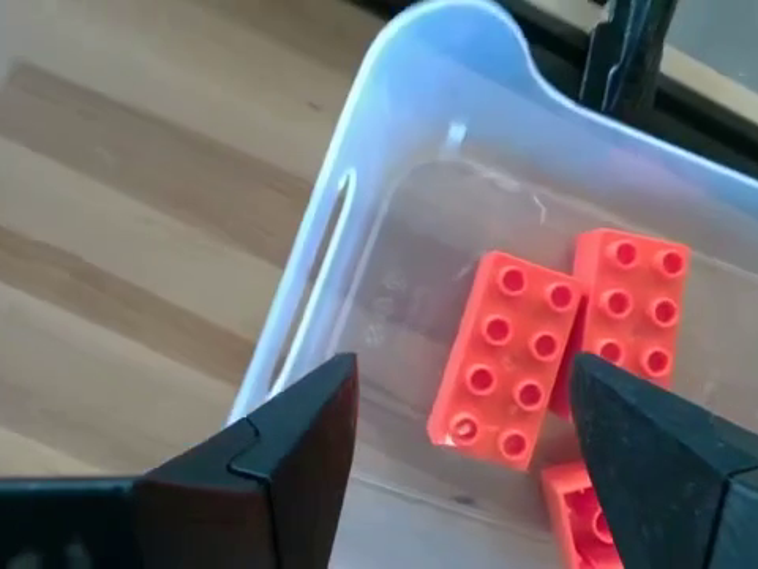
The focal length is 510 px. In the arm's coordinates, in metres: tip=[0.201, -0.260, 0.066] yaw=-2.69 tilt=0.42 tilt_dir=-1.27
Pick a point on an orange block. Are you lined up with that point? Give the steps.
Orange block: at (629, 267)
Where the gripper would land: (435, 349)
Offset right in the image ≈ 0.060 m
Offset up in the image ≈ 0.028 m
Image right, in the arm's axes = (cos(yaw), sin(yaw)) = (cos(-2.69), sin(-2.69)) = (-0.900, -0.436)
Image up, in the arm's axes = (-sin(yaw), cos(yaw)) = (0.436, -0.900)
Move = offset right · image right + offset up · image up = 0.060 · (-0.900, -0.436) + 0.028 · (0.436, -0.900) = (-0.042, -0.051) m
New position = tip + move = (0.201, -0.260) + (-0.042, -0.051) = (0.159, -0.311) m
Distance to move = √((-0.042)² + (-0.051)²) = 0.066 m
Lined up (within 0.02 m)? 0.066 ≥ 0.02, so no
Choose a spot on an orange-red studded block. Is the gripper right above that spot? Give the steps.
Orange-red studded block: at (502, 364)
Where the gripper would land: (435, 349)
Offset right in the image ≈ 0.019 m
Offset up in the image ≈ -0.002 m
Image right, in the arm's axes = (cos(yaw), sin(yaw)) = (cos(-2.69), sin(-2.69)) = (-0.900, -0.436)
Image up, in the arm's axes = (-sin(yaw), cos(yaw)) = (0.436, -0.900)
Move = offset right · image right + offset up · image up = 0.019 · (-0.900, -0.436) + (-0.002) · (0.436, -0.900) = (-0.018, -0.006) m
New position = tip + move = (0.201, -0.260) + (-0.018, -0.006) = (0.183, -0.266) m
Distance to move = √((-0.018)² + (-0.006)²) = 0.019 m
Lined up (within 0.02 m)? 0.019 < 0.02, so yes
